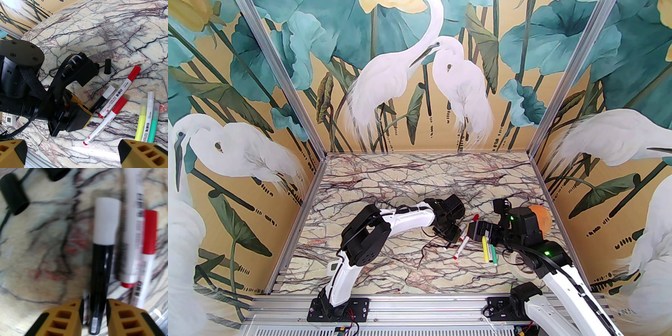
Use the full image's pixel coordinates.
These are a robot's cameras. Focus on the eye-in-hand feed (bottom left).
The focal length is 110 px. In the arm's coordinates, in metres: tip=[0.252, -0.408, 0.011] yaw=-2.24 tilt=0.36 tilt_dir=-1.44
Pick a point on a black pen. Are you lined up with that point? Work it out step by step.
Black pen: pixel (100, 266)
Spot straight below the gripper: (89, 299)
Offset right in the image: about 0.005 m
Offset up in the image: about 0.036 m
Image right, in the arm's axes = (cos(yaw), sin(yaw)) = (cos(-2.24), sin(-2.24)) = (-0.620, -0.784)
Image up, in the arm's axes = (-sin(yaw), cos(yaw)) = (0.784, -0.620)
Move = offset right * image right + offset up * image up = 0.005 * (-0.620, -0.784) + 0.036 * (0.784, -0.620) = (0.025, -0.026) m
New position = tip + move = (0.252, -0.408) + (0.025, -0.026) = (0.277, -0.434) m
Length of the move = sqrt(0.025^2 + (-0.026)^2) = 0.036 m
Lined up (within 0.02 m)? 0.036 >= 0.02, so no
